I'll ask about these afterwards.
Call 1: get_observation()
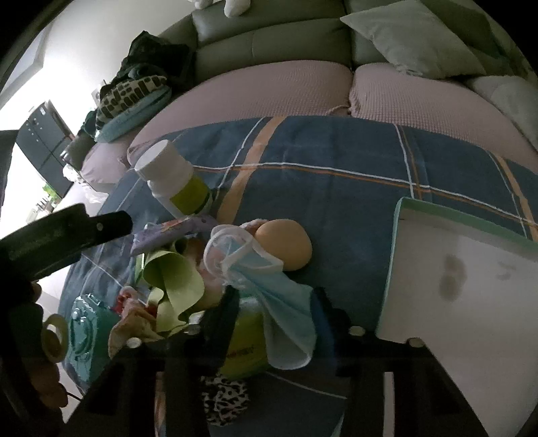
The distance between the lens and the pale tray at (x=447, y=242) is 145 mm.
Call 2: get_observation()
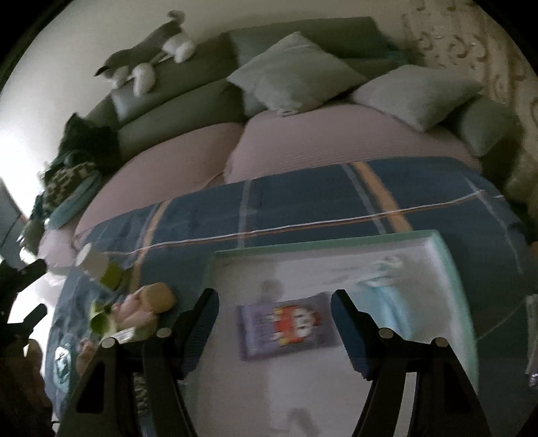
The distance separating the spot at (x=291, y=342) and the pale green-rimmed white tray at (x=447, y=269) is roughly 199 mm.
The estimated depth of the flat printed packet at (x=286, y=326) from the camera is 195 mm.
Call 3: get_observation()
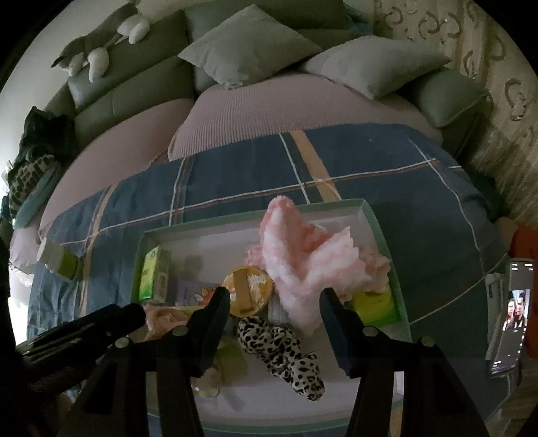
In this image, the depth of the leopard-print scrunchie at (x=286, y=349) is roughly 142 mm.
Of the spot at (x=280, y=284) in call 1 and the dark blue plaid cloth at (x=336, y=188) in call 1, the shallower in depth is the spot at (x=280, y=284) in call 1.
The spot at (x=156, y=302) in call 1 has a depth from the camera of 168 mm.
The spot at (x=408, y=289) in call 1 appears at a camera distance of 139 mm.
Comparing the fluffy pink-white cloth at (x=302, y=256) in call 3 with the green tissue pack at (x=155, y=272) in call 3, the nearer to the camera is the fluffy pink-white cloth.
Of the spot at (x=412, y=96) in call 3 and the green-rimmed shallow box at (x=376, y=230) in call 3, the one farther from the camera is the spot at (x=412, y=96) in call 3.
